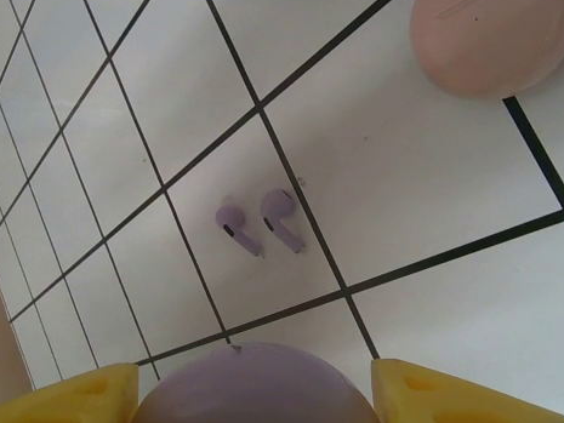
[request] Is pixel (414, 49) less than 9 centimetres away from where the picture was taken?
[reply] Nope.
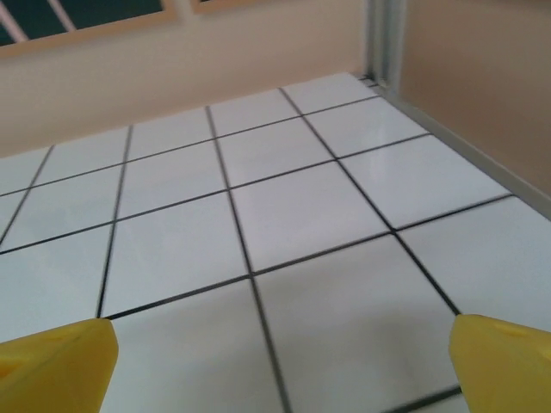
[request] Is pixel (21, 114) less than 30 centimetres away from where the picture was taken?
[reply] Nope.
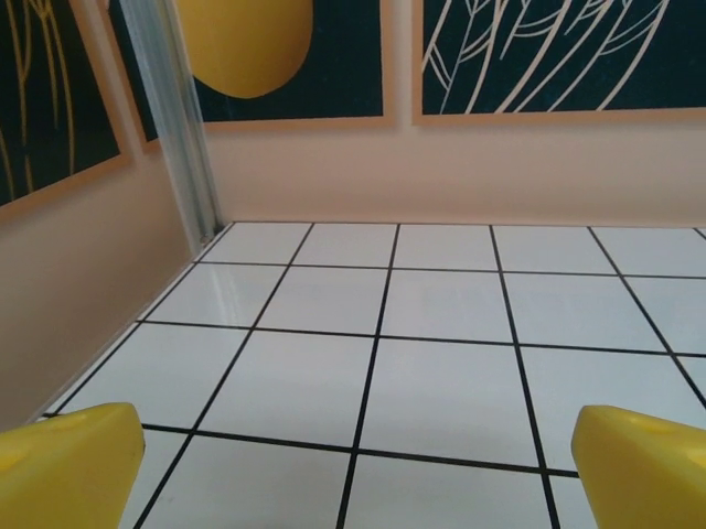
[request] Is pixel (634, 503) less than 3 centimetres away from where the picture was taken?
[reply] Nope.
